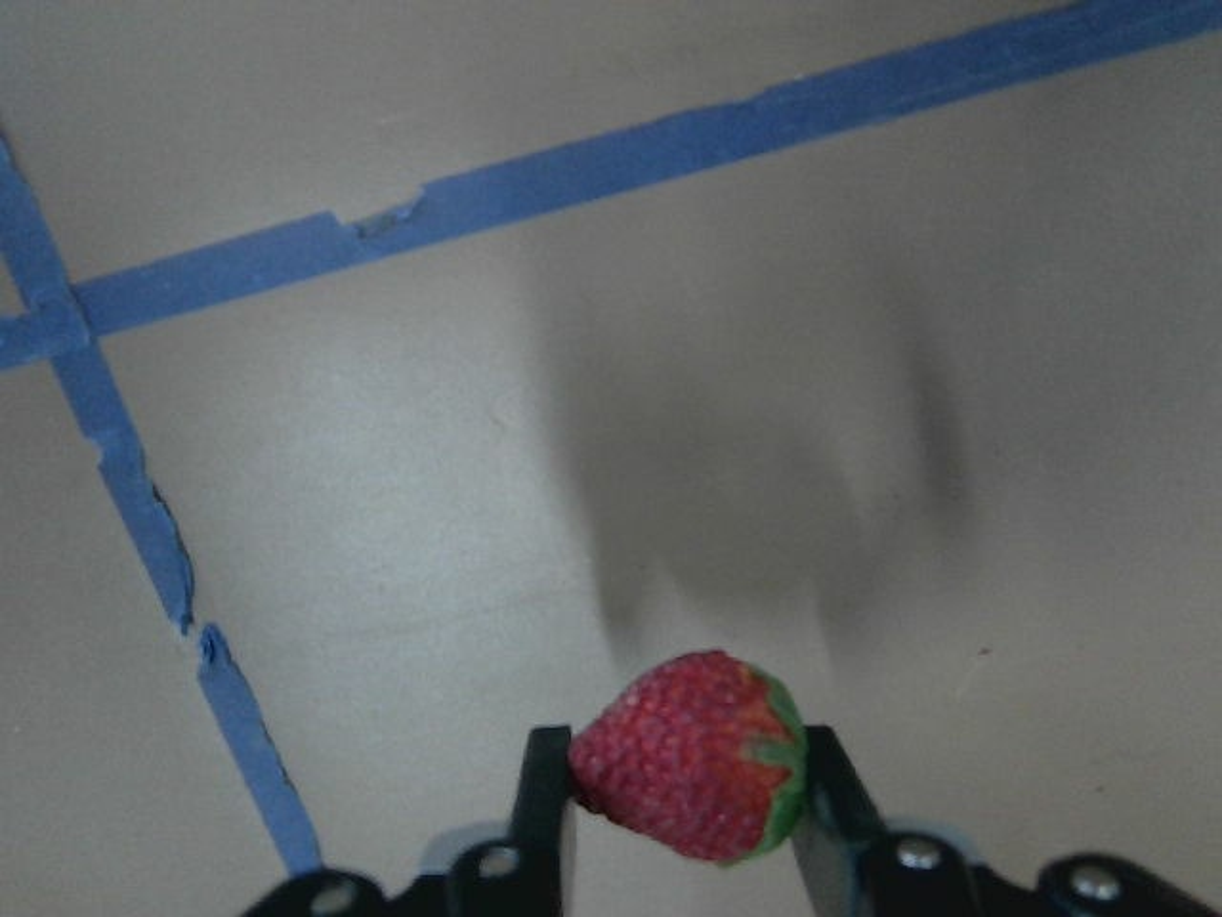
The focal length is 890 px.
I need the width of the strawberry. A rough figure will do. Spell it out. three centimetres
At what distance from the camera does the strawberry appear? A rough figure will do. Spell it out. thirteen centimetres
